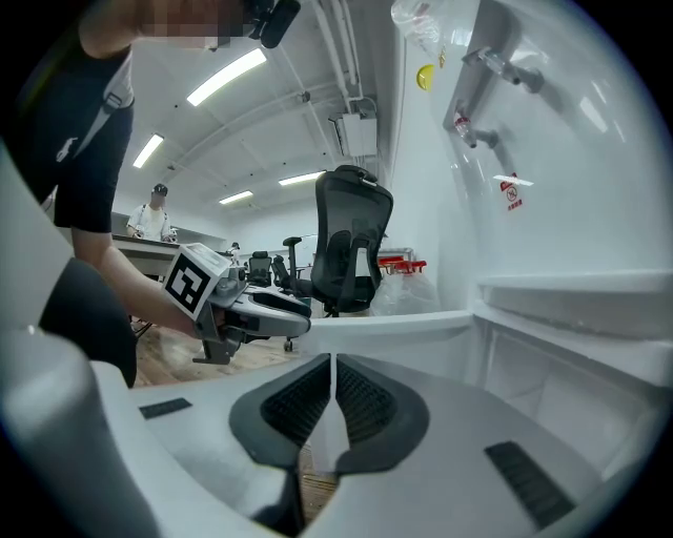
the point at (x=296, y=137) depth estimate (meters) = 2.641
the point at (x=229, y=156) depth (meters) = 2.764
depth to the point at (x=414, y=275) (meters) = 0.538
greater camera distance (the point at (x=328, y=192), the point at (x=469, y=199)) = point at (x=328, y=192)
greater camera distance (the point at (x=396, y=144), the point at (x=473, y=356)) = point at (x=396, y=144)
